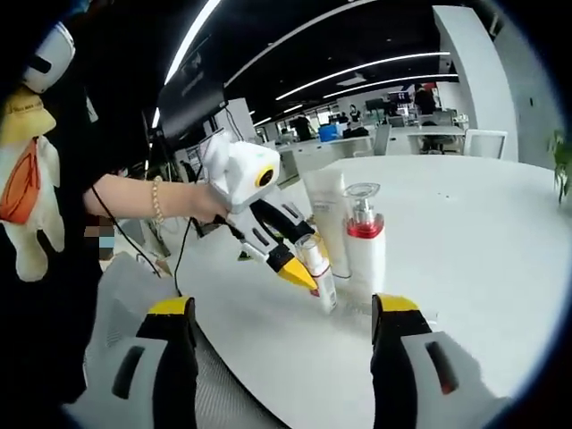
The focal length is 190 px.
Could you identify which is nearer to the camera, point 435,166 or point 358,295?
point 358,295

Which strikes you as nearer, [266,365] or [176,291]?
[266,365]

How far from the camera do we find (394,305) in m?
0.077

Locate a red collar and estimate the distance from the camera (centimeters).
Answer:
[365, 227], 18.5 centimeters

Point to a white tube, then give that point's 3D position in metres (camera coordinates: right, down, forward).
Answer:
(327,210), at (0.054, -0.005, 0.227)

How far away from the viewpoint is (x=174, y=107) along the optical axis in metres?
0.731

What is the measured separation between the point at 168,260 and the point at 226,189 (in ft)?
1.818

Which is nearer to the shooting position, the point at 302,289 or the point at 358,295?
the point at 358,295

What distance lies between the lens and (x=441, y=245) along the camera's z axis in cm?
25.9

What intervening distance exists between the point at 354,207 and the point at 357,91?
249.41 inches

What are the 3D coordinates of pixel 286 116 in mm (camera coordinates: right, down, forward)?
(88, -2977, 5187)

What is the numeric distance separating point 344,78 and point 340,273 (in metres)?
6.231

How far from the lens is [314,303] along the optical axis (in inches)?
10.51

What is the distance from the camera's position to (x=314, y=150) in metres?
2.836

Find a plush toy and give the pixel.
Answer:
(26, 179)

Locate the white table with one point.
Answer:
(465, 232)

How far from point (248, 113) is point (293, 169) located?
217.4 centimetres

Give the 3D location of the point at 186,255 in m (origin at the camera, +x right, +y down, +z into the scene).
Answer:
(-0.329, 0.137, 0.570)

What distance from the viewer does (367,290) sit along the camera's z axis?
21.5 centimetres

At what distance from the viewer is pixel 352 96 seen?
472.0 cm

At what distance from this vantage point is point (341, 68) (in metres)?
3.587
